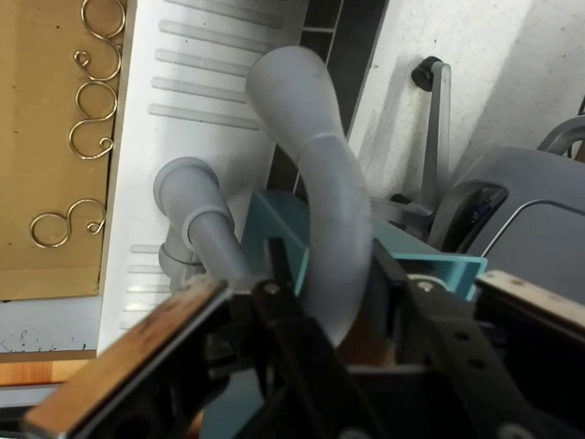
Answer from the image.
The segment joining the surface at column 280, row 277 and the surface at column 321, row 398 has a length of 5.9cm.
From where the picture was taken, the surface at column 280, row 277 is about 13.5cm away.
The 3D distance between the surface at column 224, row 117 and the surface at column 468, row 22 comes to 107.4cm.
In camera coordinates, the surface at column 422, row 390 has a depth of 9.4cm.
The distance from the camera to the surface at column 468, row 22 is 118.2cm.
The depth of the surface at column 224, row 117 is 33.1cm.
